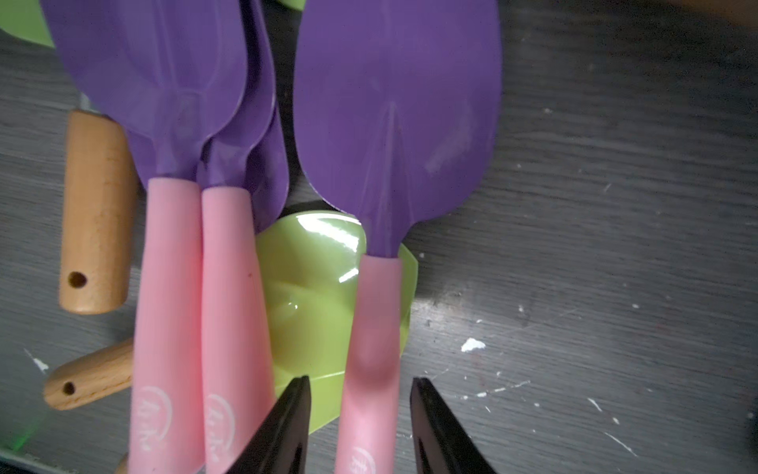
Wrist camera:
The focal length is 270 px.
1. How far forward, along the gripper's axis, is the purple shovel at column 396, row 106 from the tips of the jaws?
3.9 centimetres.
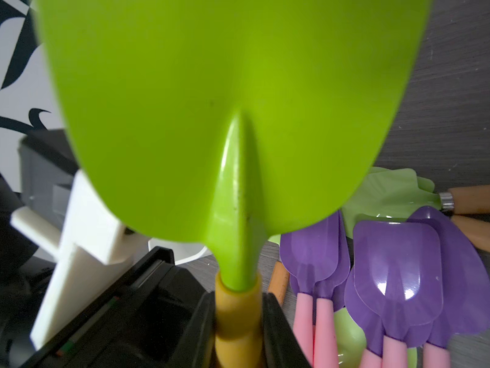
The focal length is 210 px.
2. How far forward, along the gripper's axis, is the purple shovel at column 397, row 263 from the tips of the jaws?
8.5 centimetres.
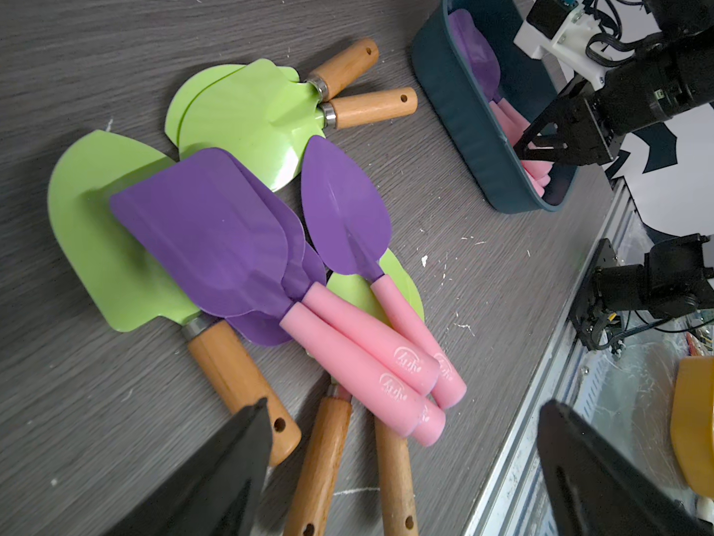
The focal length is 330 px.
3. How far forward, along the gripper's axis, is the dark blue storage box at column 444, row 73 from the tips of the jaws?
29.2 centimetres.
